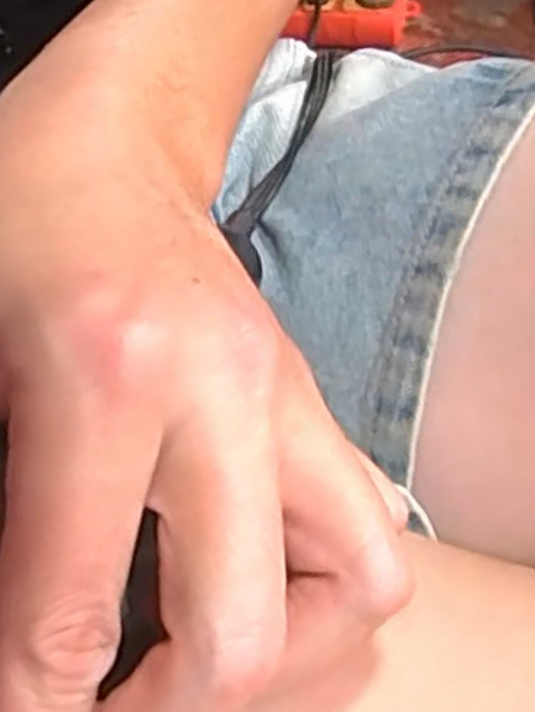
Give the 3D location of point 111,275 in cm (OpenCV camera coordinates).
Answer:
(-2.6, -1.4, 15.8)

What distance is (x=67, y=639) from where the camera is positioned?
14.8 centimetres

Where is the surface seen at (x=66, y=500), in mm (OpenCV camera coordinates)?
(-30, 21, 146)

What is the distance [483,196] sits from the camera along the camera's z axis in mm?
238

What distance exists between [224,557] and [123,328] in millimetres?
39

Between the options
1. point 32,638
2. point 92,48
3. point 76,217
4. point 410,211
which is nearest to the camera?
point 32,638

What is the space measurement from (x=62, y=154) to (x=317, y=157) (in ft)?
0.373

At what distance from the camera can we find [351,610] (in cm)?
15.8

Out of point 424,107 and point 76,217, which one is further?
point 424,107

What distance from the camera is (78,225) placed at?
0.167 metres

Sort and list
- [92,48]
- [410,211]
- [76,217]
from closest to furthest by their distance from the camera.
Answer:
[76,217]
[92,48]
[410,211]

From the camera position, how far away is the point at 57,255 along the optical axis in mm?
161

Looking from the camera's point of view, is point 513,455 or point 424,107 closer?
point 513,455

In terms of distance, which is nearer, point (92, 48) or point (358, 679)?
point (358, 679)

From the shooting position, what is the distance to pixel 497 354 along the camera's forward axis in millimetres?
232

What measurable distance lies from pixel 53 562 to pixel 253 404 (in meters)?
0.040

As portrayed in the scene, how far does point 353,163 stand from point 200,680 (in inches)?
6.64

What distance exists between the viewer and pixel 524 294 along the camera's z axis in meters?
0.230

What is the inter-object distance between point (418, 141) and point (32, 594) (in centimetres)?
17.2

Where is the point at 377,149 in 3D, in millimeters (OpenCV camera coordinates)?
(33, -62, 270)

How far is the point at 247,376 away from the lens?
0.161m

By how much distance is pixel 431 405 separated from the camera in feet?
0.795
